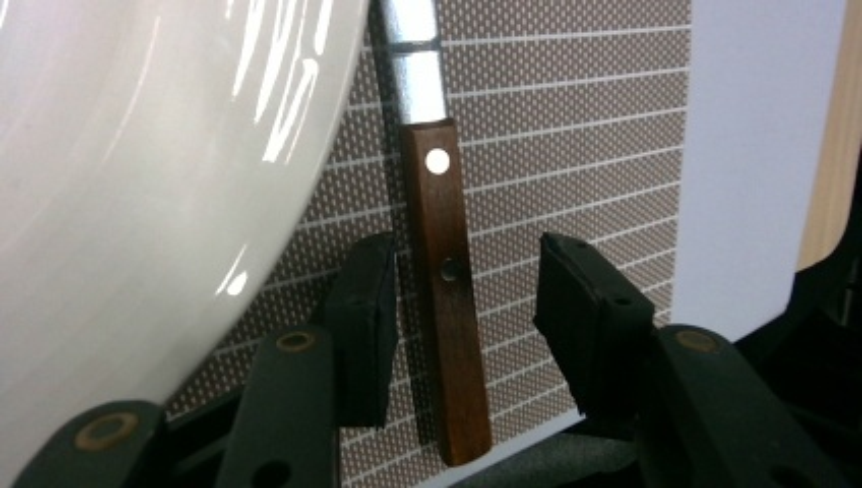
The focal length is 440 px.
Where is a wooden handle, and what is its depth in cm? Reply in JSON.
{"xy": [432, 157], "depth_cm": 10.5}
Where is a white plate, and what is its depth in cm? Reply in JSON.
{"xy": [171, 98], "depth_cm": 6.3}
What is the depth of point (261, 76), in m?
0.064
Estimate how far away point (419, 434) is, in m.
0.135
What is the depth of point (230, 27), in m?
0.063
